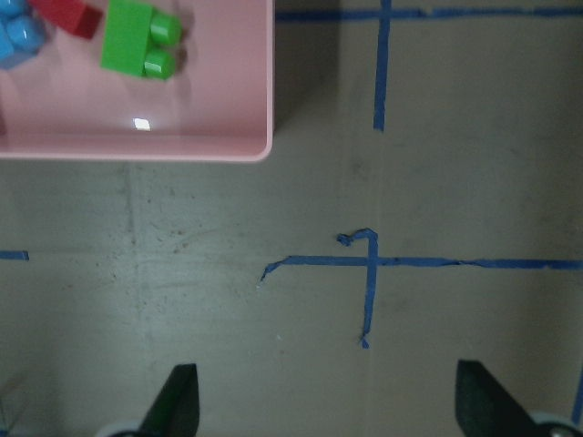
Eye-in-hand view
- Using depth, how far is point 242,55 from point 116,106 (cm)? Leave out the unit.
= 13.2
- Can you estimate how far point 291,144 is from point 238,90 (cm)? Leave out the unit.
= 7.0
- Is point 416,135 nearer than 20 centimeters to the camera or not?
= nope
- Tell me the distance between point 416,135 and point 348,209. Answer in cm. Leave out the unit.
= 9.6
- Depth estimate for point 116,106, please. Answer in cm. Leave out the unit.
= 40.5
- Estimate depth: point 348,209. Answer in cm. Leave out the unit.
= 42.3
- In this picture, how far from the camera is point 242,55 (cm)? Leave out the unit.
= 38.7
- Guess how far point 238,90 is from the lens. Answer in cm. Leave out the unit.
= 39.4
